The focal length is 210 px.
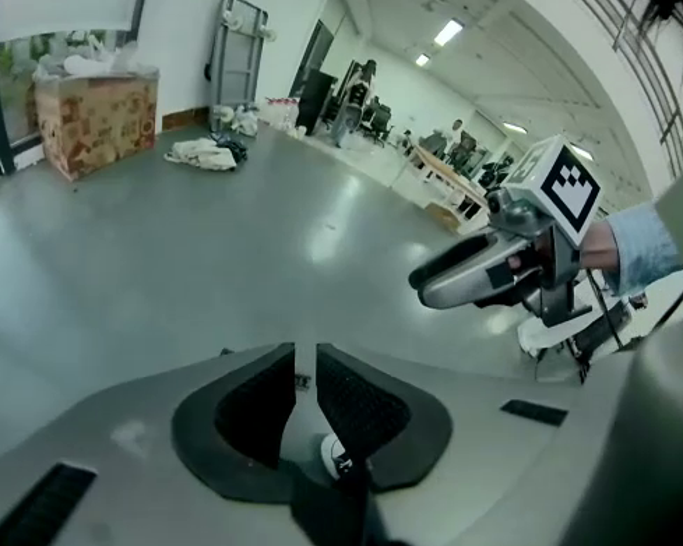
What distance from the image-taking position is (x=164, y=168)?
0.811 metres

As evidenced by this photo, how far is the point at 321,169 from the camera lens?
1689 millimetres

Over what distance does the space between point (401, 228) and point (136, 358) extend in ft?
5.614

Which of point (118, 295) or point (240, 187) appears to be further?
point (240, 187)

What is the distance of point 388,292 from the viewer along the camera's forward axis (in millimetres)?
1077

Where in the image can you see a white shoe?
[335,455]

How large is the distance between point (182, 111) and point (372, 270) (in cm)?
178.7

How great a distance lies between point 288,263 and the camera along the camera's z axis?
88.0 cm

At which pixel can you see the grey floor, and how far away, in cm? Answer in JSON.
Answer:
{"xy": [133, 261], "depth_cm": 51.4}

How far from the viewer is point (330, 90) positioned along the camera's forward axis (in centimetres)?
254.9

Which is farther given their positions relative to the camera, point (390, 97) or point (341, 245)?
point (390, 97)

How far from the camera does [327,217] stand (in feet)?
4.085

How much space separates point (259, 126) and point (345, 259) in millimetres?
1839

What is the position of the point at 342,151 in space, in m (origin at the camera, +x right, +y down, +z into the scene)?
(0.076, -2.077, 3.270)

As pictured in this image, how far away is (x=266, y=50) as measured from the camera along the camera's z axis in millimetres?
1329

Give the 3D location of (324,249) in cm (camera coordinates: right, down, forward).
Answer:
(-8.3, -11.9, 105.1)

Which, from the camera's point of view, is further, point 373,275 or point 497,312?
point 497,312

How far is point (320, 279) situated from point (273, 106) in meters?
2.397

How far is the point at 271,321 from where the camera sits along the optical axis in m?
0.689
